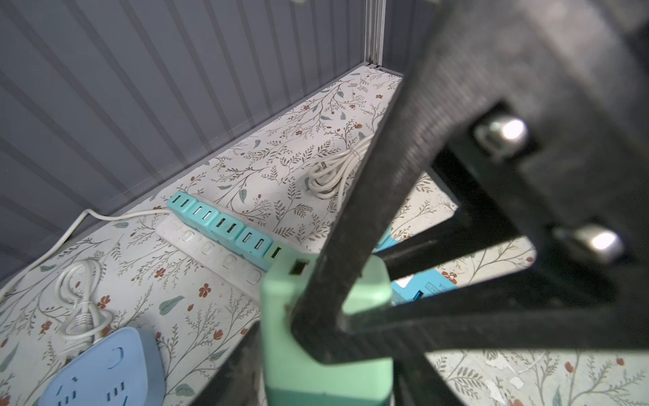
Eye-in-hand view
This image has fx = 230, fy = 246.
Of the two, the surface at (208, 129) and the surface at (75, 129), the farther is the surface at (208, 129).
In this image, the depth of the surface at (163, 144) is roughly 444 mm.
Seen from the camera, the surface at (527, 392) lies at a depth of 212 mm.
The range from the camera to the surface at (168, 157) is 460 mm.
